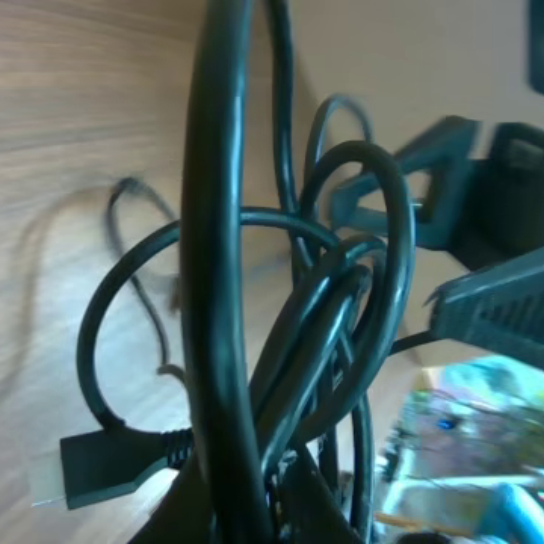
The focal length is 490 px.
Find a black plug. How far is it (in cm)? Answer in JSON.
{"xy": [112, 458], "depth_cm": 25.7}
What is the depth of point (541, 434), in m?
2.234
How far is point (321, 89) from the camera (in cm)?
87.2
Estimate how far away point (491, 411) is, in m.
2.383
